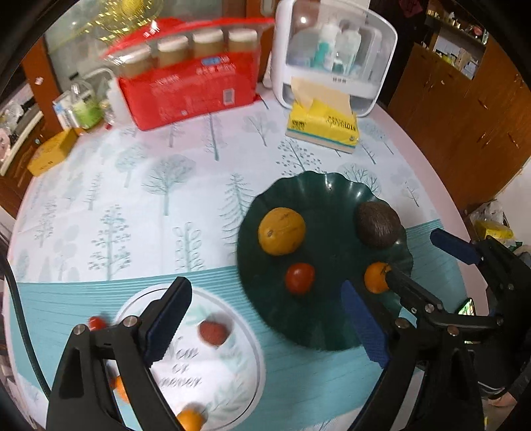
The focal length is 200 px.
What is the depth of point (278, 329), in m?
0.188
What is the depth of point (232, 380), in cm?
17.6
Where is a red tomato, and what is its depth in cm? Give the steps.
Location: (299, 278)
Endpoints: (284, 278), (314, 278)
Span in pixels = 314 - 284 = 30 px
Real span ≈ 3.2 cm
Distance = focal length · real span / span in pixels = 200 · 3.2 / 30 = 21.3 cm
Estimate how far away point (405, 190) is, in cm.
32.4
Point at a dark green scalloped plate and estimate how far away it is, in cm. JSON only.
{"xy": [314, 321], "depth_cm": 20.5}
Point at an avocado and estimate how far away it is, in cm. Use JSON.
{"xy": [378, 226], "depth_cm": 22.2}
